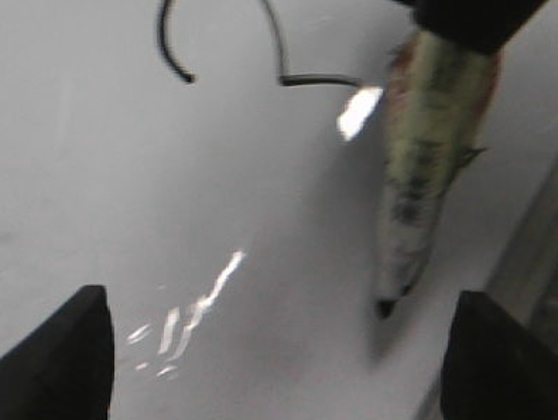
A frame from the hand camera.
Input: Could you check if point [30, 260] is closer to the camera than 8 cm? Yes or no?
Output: no
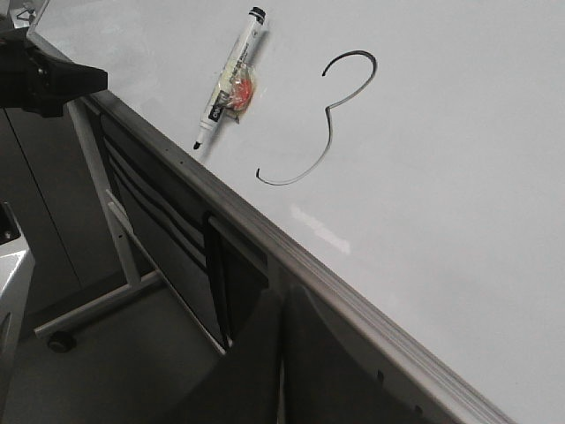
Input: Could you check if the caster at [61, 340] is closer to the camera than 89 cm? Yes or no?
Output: no
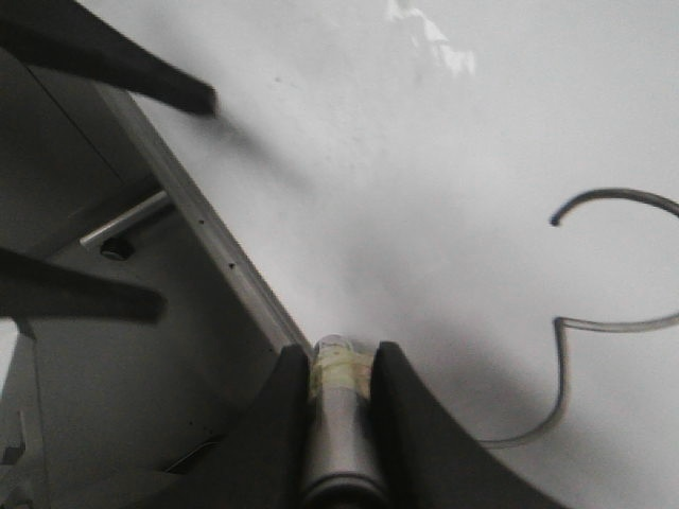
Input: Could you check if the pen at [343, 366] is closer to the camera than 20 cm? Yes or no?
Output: yes
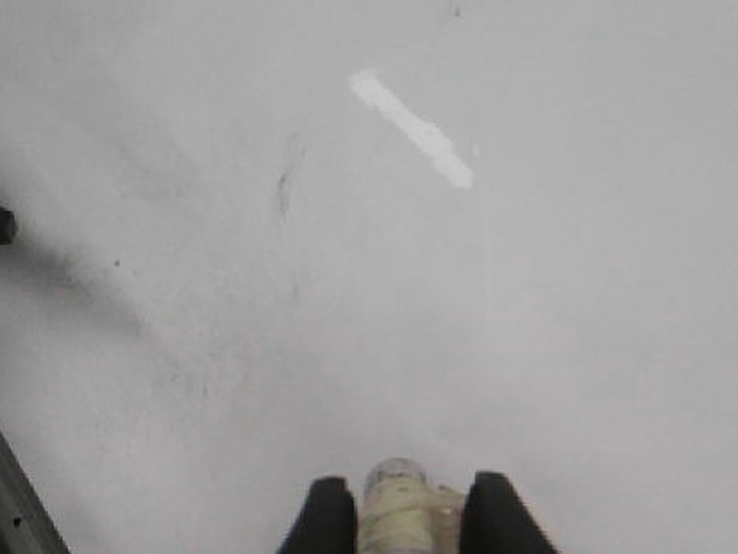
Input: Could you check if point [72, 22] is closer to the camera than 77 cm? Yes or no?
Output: yes
